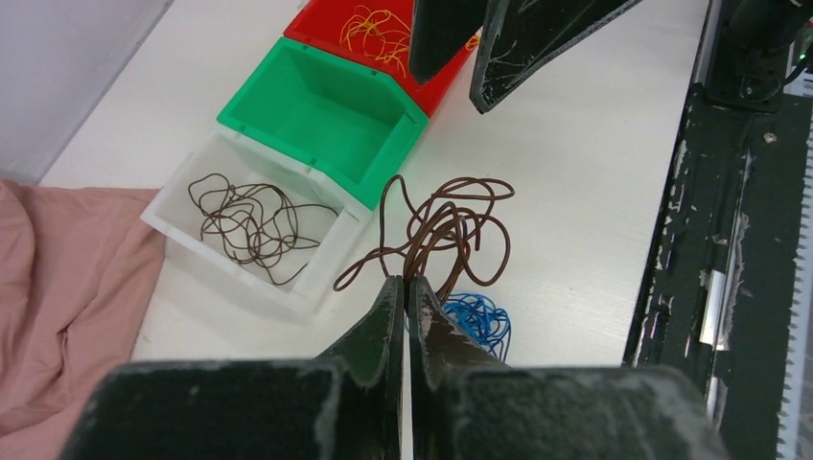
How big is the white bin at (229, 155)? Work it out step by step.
True size ≈ 18.7 cm
Edges: (181, 165), (342, 265)
Size in the image = √((342 - 181)² + (265 - 165)²) = 190 px
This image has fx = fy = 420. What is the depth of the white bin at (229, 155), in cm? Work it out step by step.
Depth = focal length × true size / size in the image = 420 × 18.7 / 190 = 41.3 cm
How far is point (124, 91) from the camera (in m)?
0.558
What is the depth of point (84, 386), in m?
0.401
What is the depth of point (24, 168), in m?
0.524
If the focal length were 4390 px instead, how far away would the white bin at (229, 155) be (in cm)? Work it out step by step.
Depth = focal length × true size / size in the image = 4390 × 18.7 / 190 = 432.1 cm
